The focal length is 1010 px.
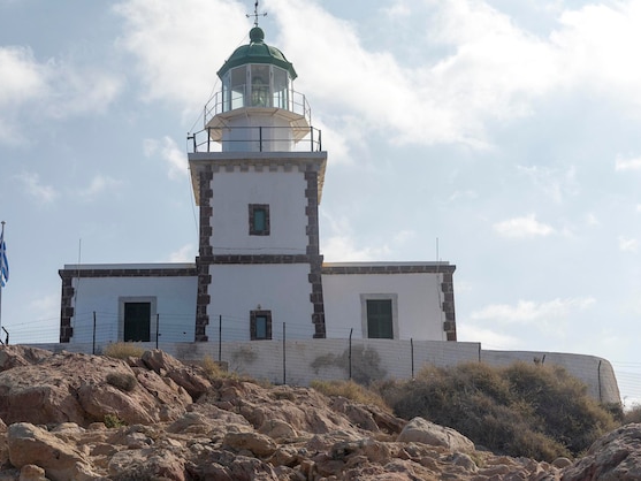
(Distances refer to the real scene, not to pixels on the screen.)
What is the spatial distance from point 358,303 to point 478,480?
16691mm

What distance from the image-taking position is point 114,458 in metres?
11.1

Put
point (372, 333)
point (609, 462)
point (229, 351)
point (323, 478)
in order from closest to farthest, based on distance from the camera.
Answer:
point (609, 462)
point (323, 478)
point (229, 351)
point (372, 333)

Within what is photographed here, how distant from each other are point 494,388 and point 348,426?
17.9ft

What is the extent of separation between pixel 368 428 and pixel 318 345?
706cm

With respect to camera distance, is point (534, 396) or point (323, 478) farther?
point (534, 396)

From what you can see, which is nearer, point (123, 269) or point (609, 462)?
point (609, 462)

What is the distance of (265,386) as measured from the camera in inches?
744

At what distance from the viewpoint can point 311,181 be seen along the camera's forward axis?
2799 cm

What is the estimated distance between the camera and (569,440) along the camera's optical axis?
19.1 metres

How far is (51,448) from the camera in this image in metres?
10.8

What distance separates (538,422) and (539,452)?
1.78 metres

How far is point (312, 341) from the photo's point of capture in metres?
23.1

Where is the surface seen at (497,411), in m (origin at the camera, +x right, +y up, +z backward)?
(3.34, -3.22, -18.94)

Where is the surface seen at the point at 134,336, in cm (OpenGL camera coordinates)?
(-497, -256, -2695)

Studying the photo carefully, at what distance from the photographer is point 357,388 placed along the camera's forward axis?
20335mm

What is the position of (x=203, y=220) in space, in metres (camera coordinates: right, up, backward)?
(-3.21, 0.55, -27.56)

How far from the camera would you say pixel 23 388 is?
1394 cm

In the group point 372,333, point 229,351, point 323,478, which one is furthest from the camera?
point 372,333

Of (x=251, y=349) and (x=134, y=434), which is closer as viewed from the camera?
(x=134, y=434)

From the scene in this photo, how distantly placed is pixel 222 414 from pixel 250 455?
3078 mm

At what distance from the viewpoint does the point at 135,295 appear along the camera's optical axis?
2743cm

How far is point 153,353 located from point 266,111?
1338 centimetres
